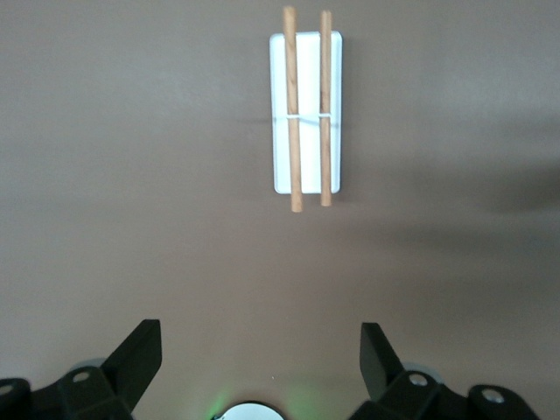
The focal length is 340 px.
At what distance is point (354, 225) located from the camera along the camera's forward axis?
0.57 meters

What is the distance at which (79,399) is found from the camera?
3.80 inches

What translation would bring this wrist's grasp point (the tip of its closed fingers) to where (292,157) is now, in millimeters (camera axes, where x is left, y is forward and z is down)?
(-23, 258, -132)

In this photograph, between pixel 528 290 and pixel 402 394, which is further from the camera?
pixel 528 290

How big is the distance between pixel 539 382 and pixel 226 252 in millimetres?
624

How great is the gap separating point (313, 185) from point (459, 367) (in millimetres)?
443

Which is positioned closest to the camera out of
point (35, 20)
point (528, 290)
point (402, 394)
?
point (402, 394)

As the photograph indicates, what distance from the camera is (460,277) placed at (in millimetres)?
583

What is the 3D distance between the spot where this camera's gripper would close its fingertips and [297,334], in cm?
49.9

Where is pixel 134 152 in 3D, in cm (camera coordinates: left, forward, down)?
(25.0, 56.8, -10.3)

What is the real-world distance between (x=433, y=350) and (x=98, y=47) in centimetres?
77.2

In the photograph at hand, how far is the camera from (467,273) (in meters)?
0.58

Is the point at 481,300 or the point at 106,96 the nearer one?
the point at 106,96

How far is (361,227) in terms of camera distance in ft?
1.88

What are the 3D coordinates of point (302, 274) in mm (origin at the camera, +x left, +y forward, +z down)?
(-35, 602, 107)

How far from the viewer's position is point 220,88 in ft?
1.75

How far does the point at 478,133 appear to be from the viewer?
20.56 inches

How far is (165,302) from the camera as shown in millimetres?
637

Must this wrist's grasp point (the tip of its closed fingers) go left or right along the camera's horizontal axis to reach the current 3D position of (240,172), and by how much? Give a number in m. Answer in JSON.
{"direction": "left", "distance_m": 0.060}

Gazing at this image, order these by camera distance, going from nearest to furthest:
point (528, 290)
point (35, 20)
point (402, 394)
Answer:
1. point (402, 394)
2. point (35, 20)
3. point (528, 290)

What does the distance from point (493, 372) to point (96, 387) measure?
72.8 cm

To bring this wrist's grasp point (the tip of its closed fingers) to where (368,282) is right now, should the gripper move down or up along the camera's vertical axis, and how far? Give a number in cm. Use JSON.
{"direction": "down", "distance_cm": 5.8}

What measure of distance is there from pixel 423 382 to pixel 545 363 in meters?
0.70

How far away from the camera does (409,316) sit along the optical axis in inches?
23.93

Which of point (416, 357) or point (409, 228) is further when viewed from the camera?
point (416, 357)

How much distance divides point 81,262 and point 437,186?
2.109 feet

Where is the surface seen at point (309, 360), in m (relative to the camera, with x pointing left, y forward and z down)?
(-0.051, 0.647, 0.282)
